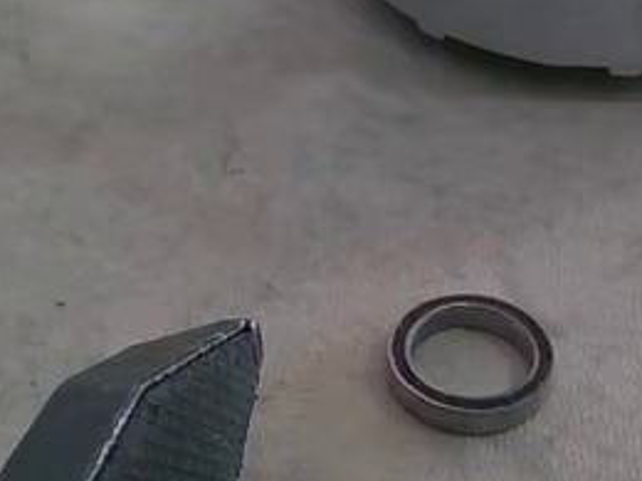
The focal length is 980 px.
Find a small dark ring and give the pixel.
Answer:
(472, 363)

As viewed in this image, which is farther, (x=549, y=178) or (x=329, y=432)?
(x=549, y=178)

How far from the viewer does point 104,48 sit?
18.3 centimetres

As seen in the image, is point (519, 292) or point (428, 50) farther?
point (428, 50)

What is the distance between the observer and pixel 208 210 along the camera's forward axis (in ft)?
0.48

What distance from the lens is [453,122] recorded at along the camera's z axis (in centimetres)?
16.6

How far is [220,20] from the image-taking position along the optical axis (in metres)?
0.19

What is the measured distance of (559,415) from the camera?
0.12 meters

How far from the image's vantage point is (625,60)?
6.46 inches

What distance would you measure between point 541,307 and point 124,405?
2.69 inches

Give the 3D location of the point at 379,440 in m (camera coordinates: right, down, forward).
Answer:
(0.007, 0.024, 0.115)

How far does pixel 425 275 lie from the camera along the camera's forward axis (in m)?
0.14

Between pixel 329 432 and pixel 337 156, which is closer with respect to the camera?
pixel 329 432

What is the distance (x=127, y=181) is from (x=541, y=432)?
0.242ft

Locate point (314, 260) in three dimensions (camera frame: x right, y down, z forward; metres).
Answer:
(-0.001, 0.003, 0.139)

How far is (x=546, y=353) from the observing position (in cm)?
11.9

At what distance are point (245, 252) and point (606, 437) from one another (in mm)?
56

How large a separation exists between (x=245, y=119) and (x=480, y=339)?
6.1cm
